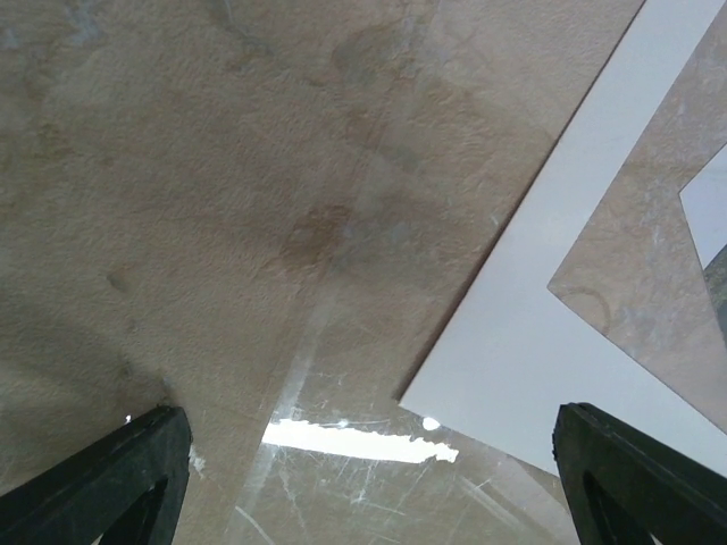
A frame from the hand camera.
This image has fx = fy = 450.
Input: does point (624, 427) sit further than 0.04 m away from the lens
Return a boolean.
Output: true
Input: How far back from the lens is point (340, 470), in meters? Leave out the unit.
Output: 0.120
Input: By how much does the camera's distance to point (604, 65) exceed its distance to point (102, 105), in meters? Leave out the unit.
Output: 0.042
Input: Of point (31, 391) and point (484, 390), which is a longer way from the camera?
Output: point (484, 390)
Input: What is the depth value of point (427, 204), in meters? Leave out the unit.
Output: 0.110
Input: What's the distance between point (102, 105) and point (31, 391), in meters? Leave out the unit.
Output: 0.057
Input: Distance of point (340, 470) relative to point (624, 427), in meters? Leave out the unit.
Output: 0.073
